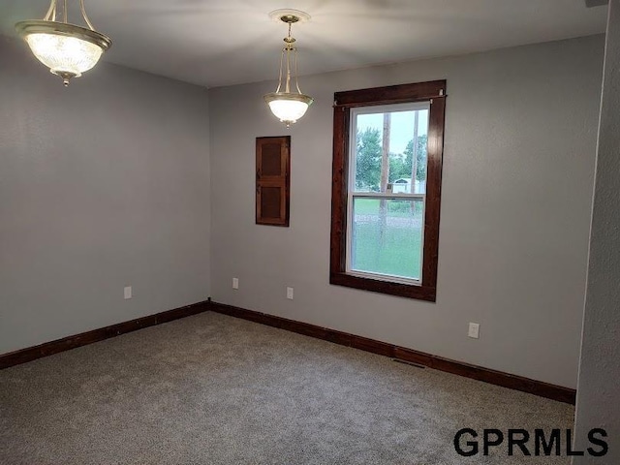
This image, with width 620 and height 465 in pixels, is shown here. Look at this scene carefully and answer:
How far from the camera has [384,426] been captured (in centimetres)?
268

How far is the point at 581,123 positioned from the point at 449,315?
65.8 inches

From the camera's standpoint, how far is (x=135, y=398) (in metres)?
2.93

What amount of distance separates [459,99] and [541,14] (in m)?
0.88

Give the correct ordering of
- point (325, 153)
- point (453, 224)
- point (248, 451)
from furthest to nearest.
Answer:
point (325, 153) → point (453, 224) → point (248, 451)

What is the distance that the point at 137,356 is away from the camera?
3.64 m

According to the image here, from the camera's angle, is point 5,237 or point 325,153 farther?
point 325,153

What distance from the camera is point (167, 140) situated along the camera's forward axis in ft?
14.7

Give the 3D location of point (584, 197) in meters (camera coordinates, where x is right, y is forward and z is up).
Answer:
(1.84, 2.93, 0.24)

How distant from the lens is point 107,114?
12.9 feet

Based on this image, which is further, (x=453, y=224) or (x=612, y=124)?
(x=453, y=224)

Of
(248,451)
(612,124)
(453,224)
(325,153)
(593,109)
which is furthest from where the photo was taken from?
(325,153)

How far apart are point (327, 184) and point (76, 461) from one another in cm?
281

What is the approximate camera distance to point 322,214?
4.14 m

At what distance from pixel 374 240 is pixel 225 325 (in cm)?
179

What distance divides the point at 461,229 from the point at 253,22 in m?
2.13

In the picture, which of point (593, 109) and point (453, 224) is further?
point (453, 224)

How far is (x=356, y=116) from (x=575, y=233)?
200 cm

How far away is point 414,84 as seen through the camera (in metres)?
3.54

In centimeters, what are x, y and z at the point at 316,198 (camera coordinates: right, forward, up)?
(6, 417, 33)

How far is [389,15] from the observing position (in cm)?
263

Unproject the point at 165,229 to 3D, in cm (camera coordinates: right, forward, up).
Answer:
(-150, 453, 4)

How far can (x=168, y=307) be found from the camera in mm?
4609
